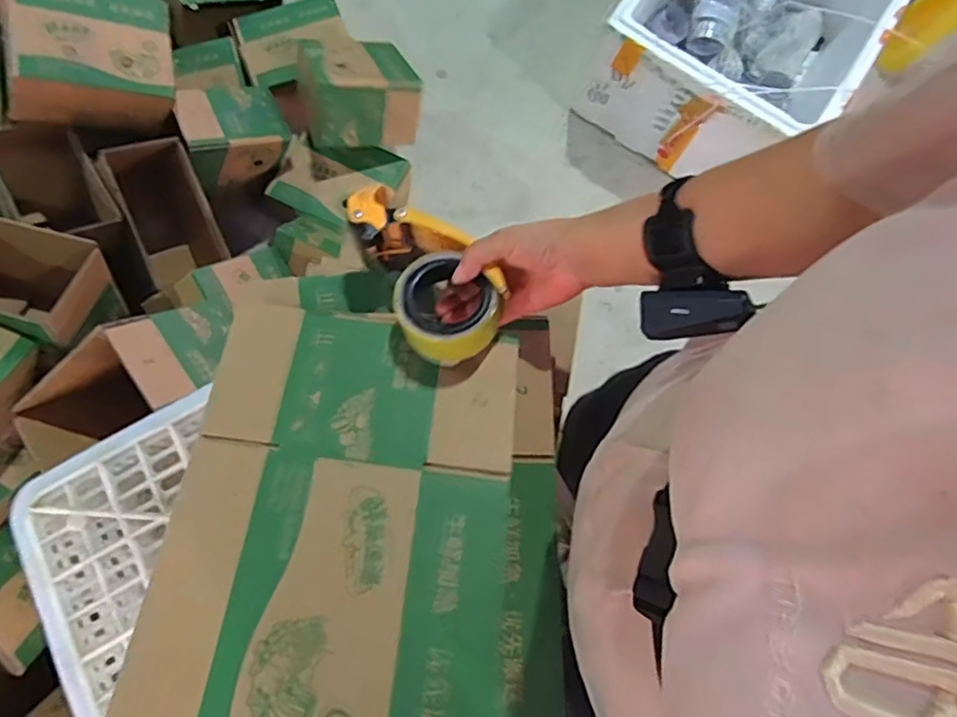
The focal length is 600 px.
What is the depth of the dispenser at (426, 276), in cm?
54.4
